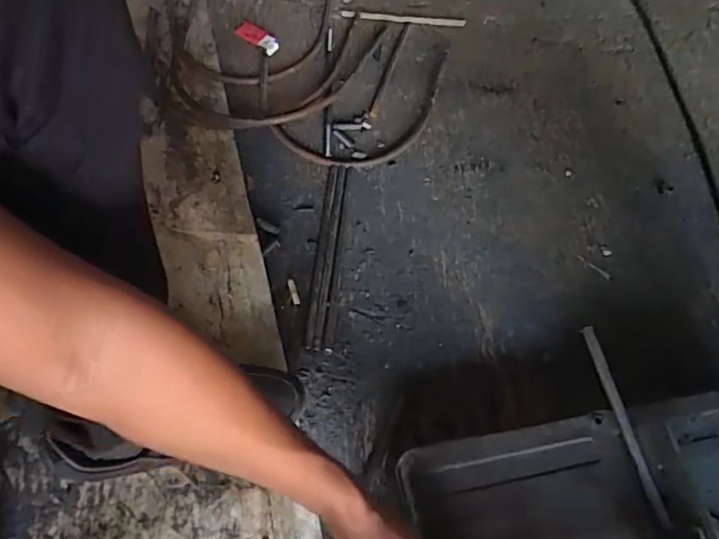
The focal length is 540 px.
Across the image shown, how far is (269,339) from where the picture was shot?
67.3 centimetres

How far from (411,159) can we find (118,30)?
58.0cm

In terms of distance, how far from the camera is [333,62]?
89.1cm

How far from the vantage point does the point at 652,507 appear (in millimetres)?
521

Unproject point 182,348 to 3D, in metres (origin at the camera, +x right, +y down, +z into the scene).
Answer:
(-0.106, 0.047, 0.319)

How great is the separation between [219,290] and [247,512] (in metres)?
0.272

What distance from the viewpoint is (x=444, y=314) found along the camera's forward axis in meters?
0.705

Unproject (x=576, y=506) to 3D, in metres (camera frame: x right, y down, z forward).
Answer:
(0.212, 0.232, 0.527)

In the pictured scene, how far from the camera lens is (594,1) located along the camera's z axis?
1042 millimetres

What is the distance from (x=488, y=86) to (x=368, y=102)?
0.681 ft

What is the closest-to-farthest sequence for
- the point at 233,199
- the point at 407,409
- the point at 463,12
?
the point at 407,409 < the point at 233,199 < the point at 463,12

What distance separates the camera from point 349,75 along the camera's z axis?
86.9 centimetres

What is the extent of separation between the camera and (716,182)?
2.842 ft

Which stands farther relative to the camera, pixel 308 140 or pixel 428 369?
pixel 308 140

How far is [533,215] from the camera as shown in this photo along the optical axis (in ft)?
2.586

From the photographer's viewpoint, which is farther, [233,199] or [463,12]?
[463,12]

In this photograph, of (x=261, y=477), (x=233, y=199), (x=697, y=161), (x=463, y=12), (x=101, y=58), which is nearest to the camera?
(x=101, y=58)

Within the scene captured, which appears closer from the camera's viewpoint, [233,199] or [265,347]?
[265,347]

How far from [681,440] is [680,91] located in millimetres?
678

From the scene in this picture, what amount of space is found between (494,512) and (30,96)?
0.505 meters

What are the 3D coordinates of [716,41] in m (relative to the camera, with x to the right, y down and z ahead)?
(0.675, -0.431, 1.054)

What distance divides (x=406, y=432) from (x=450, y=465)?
83 millimetres

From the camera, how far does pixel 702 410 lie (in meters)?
0.588
